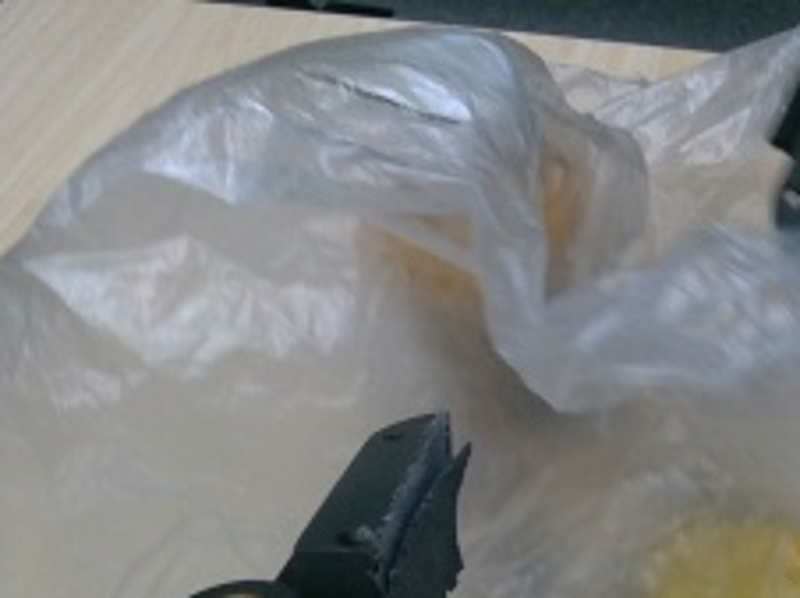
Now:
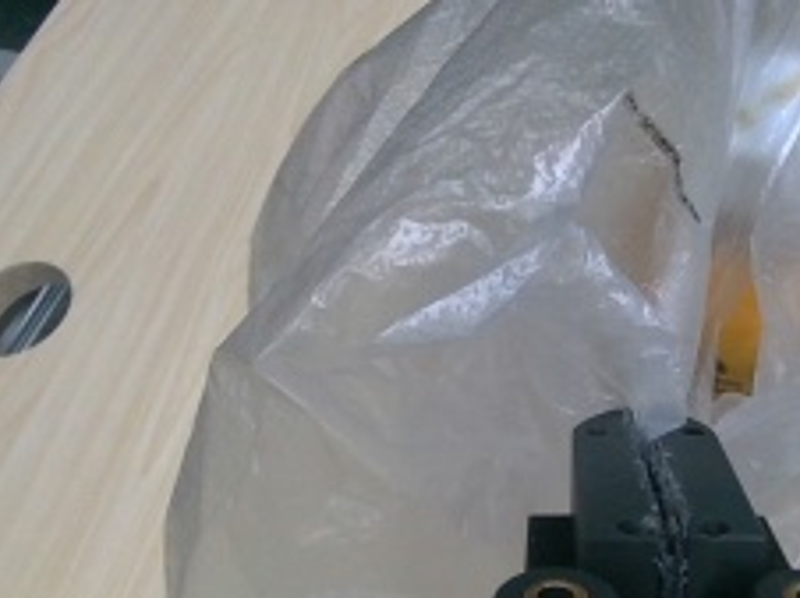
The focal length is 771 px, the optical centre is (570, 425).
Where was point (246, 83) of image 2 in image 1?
[131, 115]
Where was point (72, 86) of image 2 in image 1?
out of view
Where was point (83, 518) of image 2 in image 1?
out of view
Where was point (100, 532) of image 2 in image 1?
out of view
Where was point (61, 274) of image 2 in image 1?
out of view
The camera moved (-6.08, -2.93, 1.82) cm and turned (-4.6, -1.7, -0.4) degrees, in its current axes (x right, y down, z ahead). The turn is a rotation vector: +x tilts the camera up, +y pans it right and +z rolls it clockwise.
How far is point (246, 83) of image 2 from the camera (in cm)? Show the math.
In image 1: (131, 115)
Lens distortion: small
Without the rotation = (131, 115) rotated by (4.6, 1.7, 0.4) degrees = (148, 43)
Parallax in x = 148 - 246 = -98 px
Pixels from centre = 148 - 570 = -422 px
Depth = (focal length * move right - pixels from centre * move ahead) / parallax = (771 * (-6.08) - (-422) * 1.82) / (-98) = (-4687.68 - (-768.04)) / (-98) = -3919.64 / (-98) = 40.0 cm
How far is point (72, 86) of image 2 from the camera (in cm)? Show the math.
In image 1: out of view, so can't triangulate
Depth: about 39.8 cm
